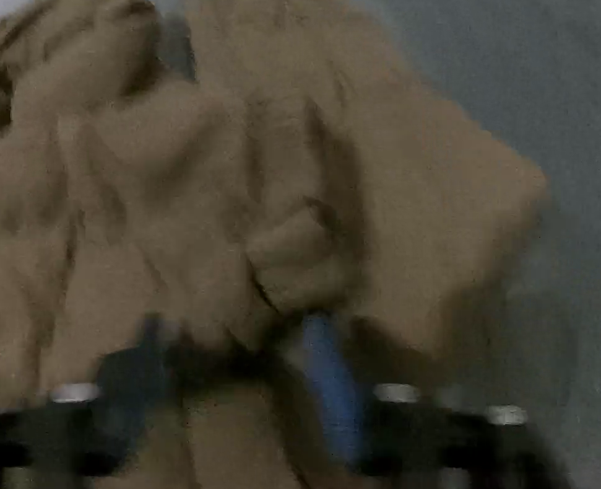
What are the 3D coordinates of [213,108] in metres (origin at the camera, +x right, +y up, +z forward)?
(-0.043, 0.069, 0.182)

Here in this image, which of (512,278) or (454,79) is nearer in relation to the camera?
(512,278)

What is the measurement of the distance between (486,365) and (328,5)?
0.963 feet

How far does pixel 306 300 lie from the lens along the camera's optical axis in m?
0.176

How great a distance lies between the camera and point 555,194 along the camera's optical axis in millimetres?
281

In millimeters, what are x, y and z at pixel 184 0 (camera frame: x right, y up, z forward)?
(-99, 224, 285)

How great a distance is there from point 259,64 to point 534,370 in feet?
0.951

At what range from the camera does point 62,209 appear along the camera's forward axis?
0.553 ft

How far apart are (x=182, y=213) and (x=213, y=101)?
61 mm

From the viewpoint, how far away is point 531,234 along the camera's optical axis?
262 millimetres

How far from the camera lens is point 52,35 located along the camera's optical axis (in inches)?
7.68

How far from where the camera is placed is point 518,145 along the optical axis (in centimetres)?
28.9

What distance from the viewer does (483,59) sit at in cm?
31.9

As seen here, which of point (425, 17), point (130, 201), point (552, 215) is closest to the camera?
point (130, 201)

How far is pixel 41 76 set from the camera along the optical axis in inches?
7.34

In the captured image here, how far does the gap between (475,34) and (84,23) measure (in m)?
0.371

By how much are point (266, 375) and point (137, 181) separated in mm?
114

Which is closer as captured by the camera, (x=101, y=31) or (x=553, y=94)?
(x=101, y=31)

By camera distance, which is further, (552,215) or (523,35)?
(523,35)

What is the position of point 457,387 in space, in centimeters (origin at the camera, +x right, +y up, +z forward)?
(10.3, -9.0, 21.7)

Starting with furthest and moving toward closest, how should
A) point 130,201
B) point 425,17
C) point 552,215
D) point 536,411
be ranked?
point 425,17 → point 552,215 → point 536,411 → point 130,201

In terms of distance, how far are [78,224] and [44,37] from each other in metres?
0.154

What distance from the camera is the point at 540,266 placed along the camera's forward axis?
25.4cm
